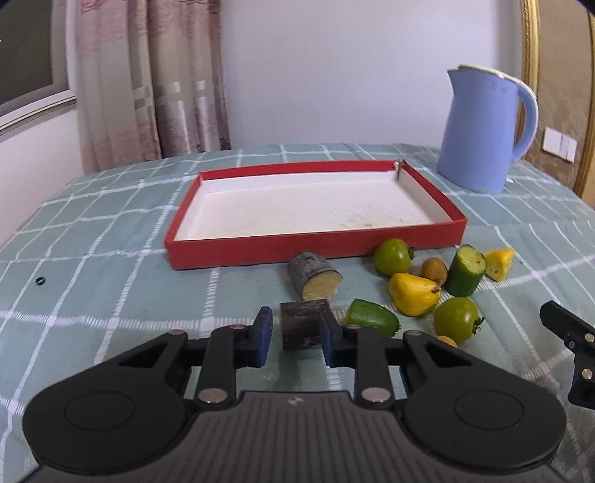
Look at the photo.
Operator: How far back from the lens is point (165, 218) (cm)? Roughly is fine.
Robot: Roughly 35 cm.
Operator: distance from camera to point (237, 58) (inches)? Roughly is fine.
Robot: Depth: 41 in.
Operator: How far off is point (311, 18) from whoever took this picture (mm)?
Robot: Depth: 890 mm.
